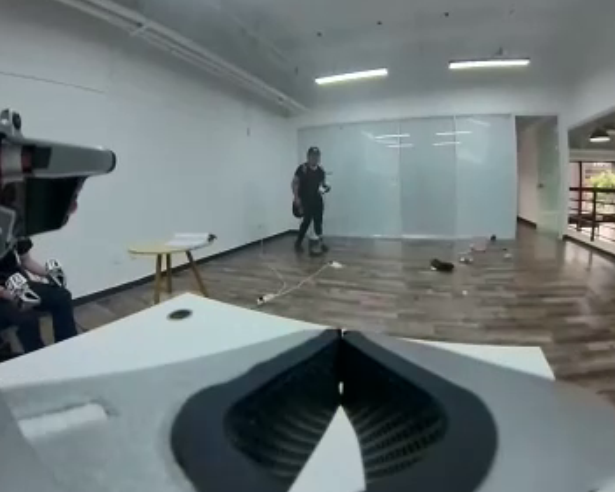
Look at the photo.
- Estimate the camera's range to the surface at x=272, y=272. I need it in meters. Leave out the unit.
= 3.16
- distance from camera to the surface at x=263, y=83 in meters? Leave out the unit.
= 3.38
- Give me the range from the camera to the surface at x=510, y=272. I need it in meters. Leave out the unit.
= 2.49
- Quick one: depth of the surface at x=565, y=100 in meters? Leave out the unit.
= 2.82
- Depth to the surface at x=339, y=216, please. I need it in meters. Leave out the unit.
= 5.03
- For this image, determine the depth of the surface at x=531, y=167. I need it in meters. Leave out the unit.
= 4.33
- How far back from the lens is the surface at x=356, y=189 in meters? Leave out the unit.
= 4.78
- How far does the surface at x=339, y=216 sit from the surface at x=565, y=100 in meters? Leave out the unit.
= 4.63
